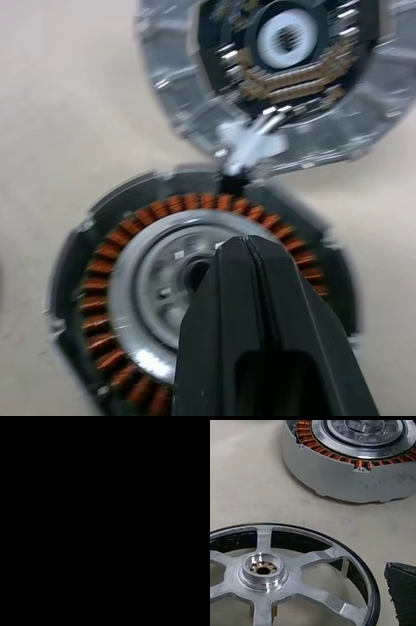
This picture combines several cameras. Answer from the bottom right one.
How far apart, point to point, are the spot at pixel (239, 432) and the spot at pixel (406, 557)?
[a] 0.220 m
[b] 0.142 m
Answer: [b]
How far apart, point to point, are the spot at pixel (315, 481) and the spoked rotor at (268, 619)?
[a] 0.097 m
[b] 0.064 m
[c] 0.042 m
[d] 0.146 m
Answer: [a]
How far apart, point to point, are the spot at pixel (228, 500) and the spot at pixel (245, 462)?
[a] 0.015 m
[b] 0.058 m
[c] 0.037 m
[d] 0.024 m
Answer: [c]
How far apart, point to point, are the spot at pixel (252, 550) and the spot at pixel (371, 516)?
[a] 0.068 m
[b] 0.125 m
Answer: [a]
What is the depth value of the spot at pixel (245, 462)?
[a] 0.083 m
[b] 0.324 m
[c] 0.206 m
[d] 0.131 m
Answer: [c]
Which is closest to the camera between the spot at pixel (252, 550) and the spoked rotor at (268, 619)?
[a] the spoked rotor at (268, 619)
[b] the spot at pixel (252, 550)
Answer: [a]
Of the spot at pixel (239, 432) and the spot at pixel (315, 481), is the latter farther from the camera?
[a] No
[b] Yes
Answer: [a]
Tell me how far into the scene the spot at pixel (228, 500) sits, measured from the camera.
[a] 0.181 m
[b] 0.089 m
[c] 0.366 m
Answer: [a]
